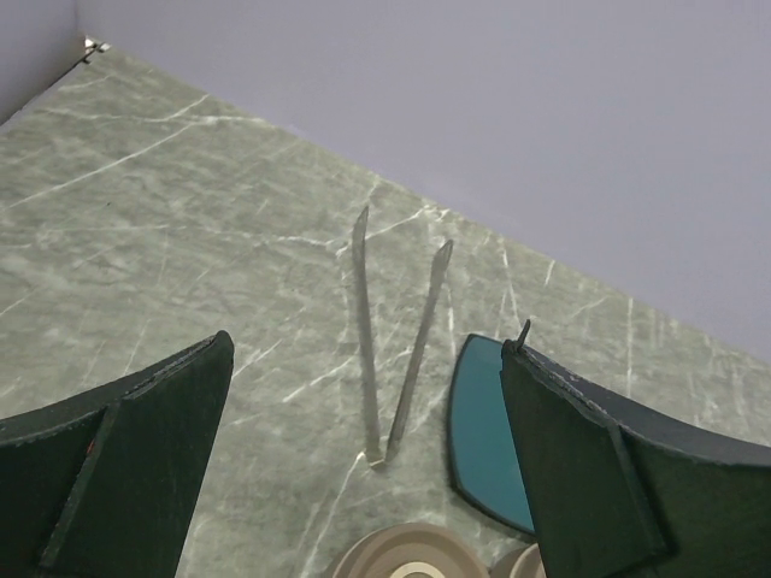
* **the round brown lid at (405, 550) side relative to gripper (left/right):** Right
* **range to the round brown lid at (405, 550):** 12.1 inches
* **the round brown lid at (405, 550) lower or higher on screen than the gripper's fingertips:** Lower
